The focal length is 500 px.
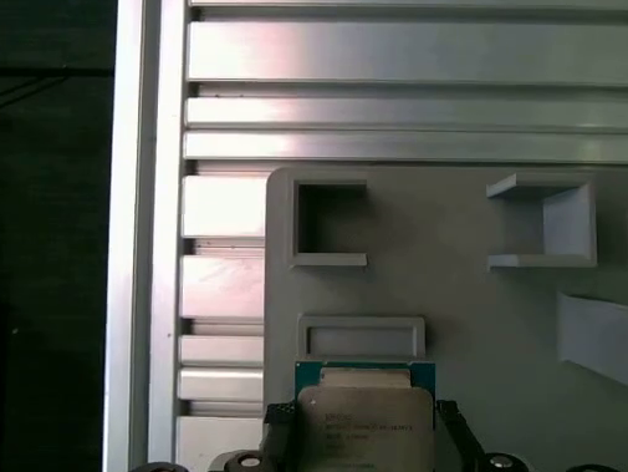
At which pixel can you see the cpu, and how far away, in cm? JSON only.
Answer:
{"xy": [362, 441], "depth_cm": 15.1}

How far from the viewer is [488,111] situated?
0.802 ft

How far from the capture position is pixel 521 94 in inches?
9.61

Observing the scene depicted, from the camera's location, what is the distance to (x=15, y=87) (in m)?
1.03

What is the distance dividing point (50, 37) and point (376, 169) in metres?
1.19

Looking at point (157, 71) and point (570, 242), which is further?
point (157, 71)

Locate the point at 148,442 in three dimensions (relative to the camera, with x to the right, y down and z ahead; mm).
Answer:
(-82, 102, 248)

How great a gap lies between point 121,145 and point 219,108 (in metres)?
0.05

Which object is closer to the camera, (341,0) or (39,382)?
(341,0)

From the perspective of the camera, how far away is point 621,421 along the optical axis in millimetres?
229

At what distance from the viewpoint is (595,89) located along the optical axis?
0.24 meters

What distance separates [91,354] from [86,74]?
606 millimetres

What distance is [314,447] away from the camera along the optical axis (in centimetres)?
15.2

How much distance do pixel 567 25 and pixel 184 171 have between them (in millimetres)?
209

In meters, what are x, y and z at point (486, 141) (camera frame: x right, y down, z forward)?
(0.087, -0.047, 0.243)

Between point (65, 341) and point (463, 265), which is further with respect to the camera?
point (65, 341)

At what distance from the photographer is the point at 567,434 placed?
23.0 cm

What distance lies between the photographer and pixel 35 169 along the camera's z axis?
3.725 feet
